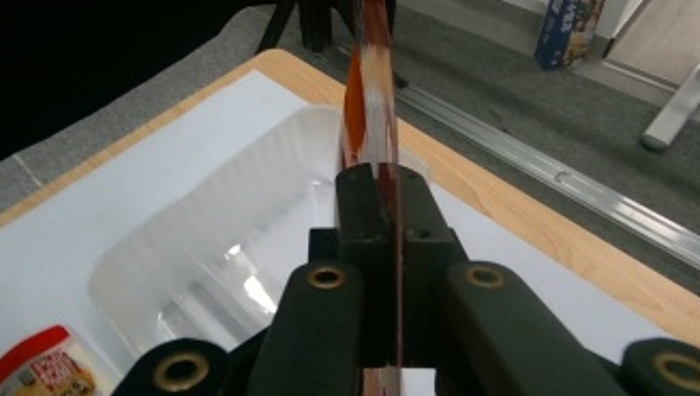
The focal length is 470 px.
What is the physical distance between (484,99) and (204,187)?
1290mm

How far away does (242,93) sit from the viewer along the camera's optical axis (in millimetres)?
552

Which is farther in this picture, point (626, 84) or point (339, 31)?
point (339, 31)

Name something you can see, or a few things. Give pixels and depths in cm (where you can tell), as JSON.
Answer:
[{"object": "tub", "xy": [236, 240], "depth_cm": 41.8}, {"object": "packet", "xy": [369, 48]}]

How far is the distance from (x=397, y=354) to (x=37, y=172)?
1.510m

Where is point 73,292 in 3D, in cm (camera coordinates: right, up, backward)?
(-24.2, -8.2, -40.2)

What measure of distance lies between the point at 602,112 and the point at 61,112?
5.191 feet

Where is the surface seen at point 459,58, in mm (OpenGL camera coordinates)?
(378, 485, -1607)

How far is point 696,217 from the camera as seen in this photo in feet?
3.969

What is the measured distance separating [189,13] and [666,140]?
1431mm

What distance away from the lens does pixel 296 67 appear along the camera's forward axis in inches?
23.80

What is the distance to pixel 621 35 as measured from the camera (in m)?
1.652

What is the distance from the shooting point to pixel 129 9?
1215mm

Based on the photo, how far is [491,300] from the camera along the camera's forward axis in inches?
2.62

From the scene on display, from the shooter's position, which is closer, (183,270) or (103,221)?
(183,270)

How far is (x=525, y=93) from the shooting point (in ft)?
4.907

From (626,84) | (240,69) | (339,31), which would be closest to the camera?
(240,69)

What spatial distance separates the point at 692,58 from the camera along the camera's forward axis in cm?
156.7
